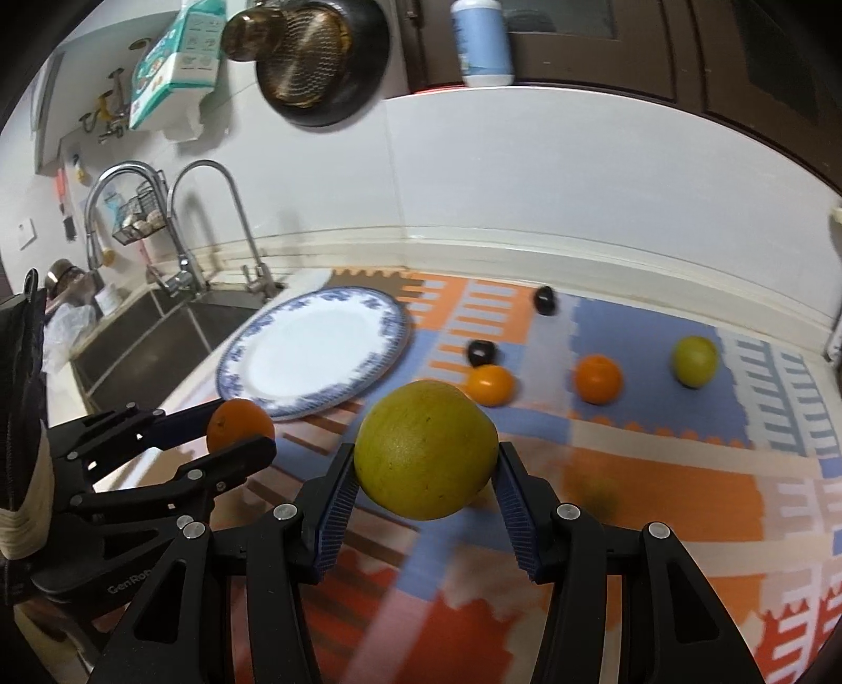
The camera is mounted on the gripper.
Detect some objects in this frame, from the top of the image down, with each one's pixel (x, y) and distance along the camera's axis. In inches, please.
metal faucet: [189, 275], 21.4 in
metal faucet: [263, 282], 18.2 in
small black fruit: [544, 299], 12.5 in
blue and white plate: [313, 352], 12.8 in
small black fruit: [479, 352], 10.6 in

